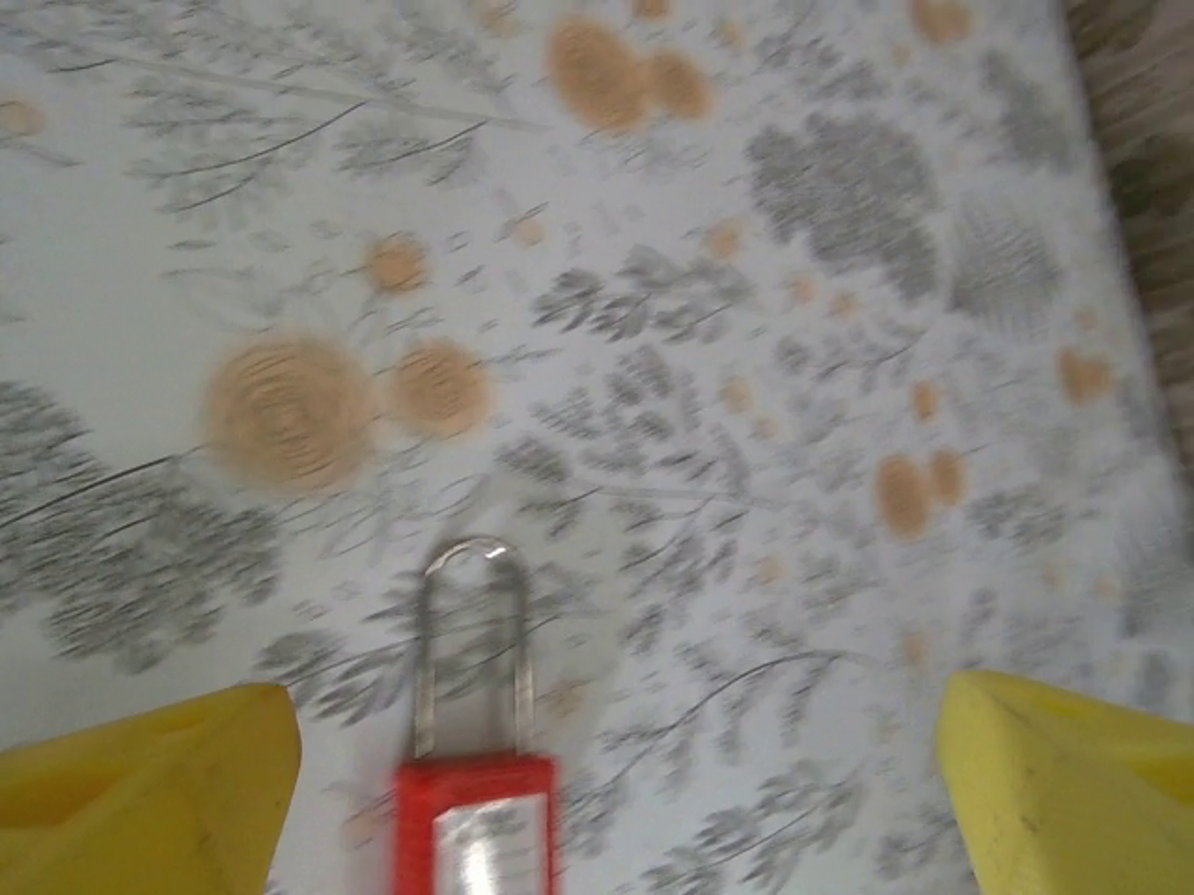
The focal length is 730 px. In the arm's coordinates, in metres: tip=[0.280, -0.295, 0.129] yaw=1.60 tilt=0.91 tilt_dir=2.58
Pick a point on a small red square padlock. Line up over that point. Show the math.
Small red square padlock: pixel (474, 815)
Where the gripper would land: (357, 682)
Gap right in the picture ≈ 0.025 m
Gap up in the picture ≈ -0.032 m
Picture right, in the arm's axes = (cos(yaw), sin(yaw)) = (cos(1.60), sin(1.60)) = (-0.029, 1.000)
Picture up, in the arm's axes = (-sin(yaw), cos(yaw)) = (-1.000, -0.029)
Move = gap right * picture right + gap up * picture up = 0.025 * (-0.029, 1.000) + (-0.032) * (-1.000, -0.029) = (0.031, 0.026) m
New position = tip + move = (0.280, -0.295) + (0.031, 0.026) = (0.311, -0.269) m
Distance to move = sqrt(0.031^2 + 0.026^2) = 0.040 m
Lined up before the move (within 0.02 m)? 0.040 >= 0.02, so no
